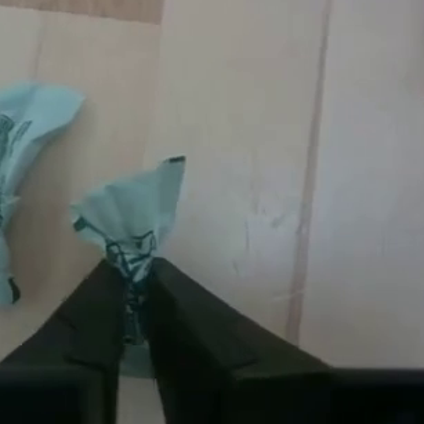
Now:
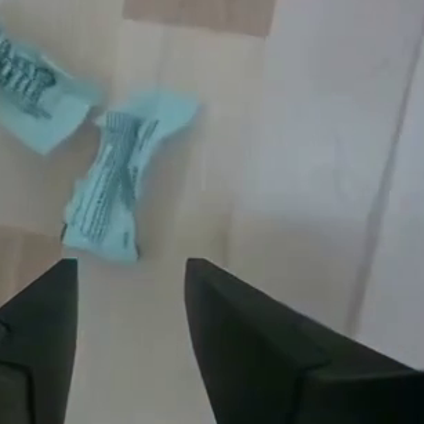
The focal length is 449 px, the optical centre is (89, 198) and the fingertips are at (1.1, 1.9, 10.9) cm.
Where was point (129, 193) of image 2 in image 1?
out of view
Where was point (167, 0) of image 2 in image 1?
out of view
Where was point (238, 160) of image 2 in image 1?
[136, 167]
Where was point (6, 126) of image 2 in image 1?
out of view
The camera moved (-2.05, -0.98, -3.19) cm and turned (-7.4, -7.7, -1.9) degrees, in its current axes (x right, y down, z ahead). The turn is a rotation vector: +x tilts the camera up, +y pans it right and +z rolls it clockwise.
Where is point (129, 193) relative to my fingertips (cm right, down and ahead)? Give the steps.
Same point in image 1: out of view, so can't triangulate
Depth by eye ≈ 14.4 cm
Right of the camera = (x − centre x) × depth ÷ focal length = (129 − 89) × 14.4 ÷ 449 = 1.3 cm
Down from the camera = (y − centre y) × depth ÷ focal length = (193 − 198) × 14.4 ÷ 449 = -0.2 cm
From the fingertips = (right, down, depth) − fingertips = (1.3, -0.2, 14.4) − (1.1, 1.9, 10.9) = (0.2, -2.1, 3.5) cm
If I closed now, would that point be between the fingertips? no
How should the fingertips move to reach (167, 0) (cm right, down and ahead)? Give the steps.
Same point in image 1: out of view, so can't triangulate
Depth by eye ≈ 14.4 cm
Right of the camera = (x − centre x) × depth ÷ focal length = (167 − 89) × 14.4 ÷ 449 = 2.5 cm
Down from the camera = (y − centre y) × depth ÷ focal length = (0 − 198) × 14.4 ÷ 449 = -6.4 cm
From the fingertips = (right, down, depth) − fingertips = (2.5, -6.4, 14.4) − (1.1, 1.9, 10.9) = (1.4, -8.3, 3.5) cm
If I closed now, would that point be between the fingertips? no
